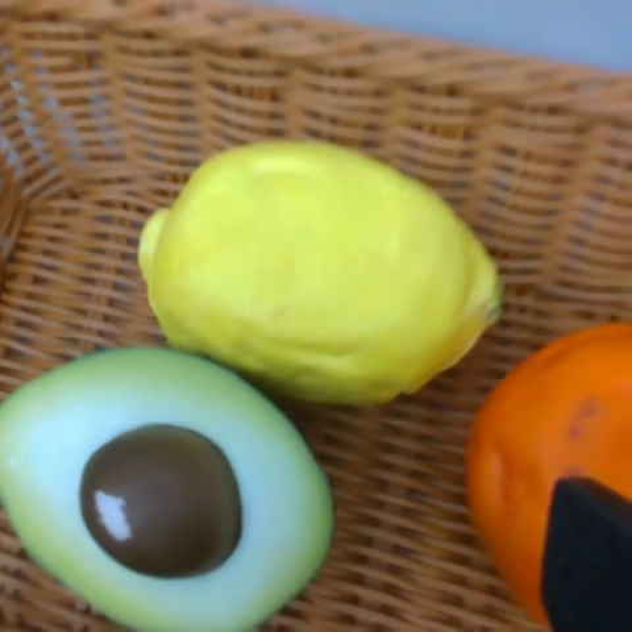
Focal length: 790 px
1. From the wrist camera's point of view, how high or low is the yellow toy lemon at (306, 266) relative to the gripper's aim? Reply in plain English.
Looking through the wrist camera, the vertical separation between the gripper's forward line and the yellow toy lemon at (306, 266) is 2.0 centimeters up.
2. From the wrist camera's point of view, how high or low is the shallower orange-tan woven wicker basket at (7, 137) relative to the gripper's aim? Reply in plain English.
Looking through the wrist camera, the vertical separation between the gripper's forward line and the shallower orange-tan woven wicker basket at (7, 137) is 3.5 centimeters up.
3. Ignoring left-right and up-down, how far ahead of the fingers along the approach axis is the orange at (557, 420)? Reply in plain English.
Counting only the direction the gripper points, the orange at (557, 420) is ahead of the jaw tips by 5.1 centimeters.
4. What's the horizontal offset of the shallower orange-tan woven wicker basket at (7, 137) from the tool tip in this view? Reply in plain English.
Measured sideways from the fingers, the position of the shallower orange-tan woven wicker basket at (7, 137) is 6.2 centimeters to the left.
5. Checking: how far is the yellow toy lemon at (306, 266) from my camera right now? Reply in plain English.
From the viewpoint of this photo, the yellow toy lemon at (306, 266) is 17.1 centimeters away.
6. Q: lateral offset of the orange at (557, 420) from the end effector's fingertips. Reply in plain English.
Taken left-right from the claw, the orange at (557, 420) is located 7.0 centimeters to the right.
